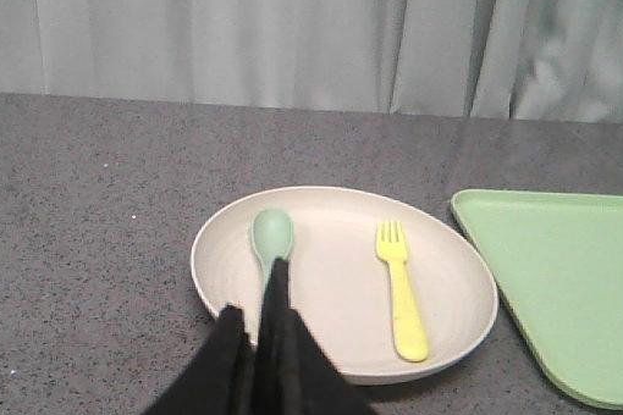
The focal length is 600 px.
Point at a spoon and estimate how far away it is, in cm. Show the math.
Pixel: (271, 226)
Edge pixels: (253, 246), (291, 246)
Size in the image = 291 - 253 = 38 px
True size ≈ 3.1 cm
Distance = focal length × true size / size in the image = 600 × 3.1 / 38 = 48.9 cm
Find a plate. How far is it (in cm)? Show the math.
Pixel: (340, 281)
Edge pixels: (207, 221), (484, 336)
Size in the image = √((484 - 207)² + (336 - 221)²) = 300 px
True size ≈ 22.2 cm
Distance = focal length × true size / size in the image = 600 × 22.2 / 300 = 44.4 cm
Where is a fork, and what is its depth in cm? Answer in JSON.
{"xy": [409, 336], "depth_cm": 41.5}
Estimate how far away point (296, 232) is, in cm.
51.8
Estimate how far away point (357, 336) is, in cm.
42.8
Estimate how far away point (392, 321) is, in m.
0.43
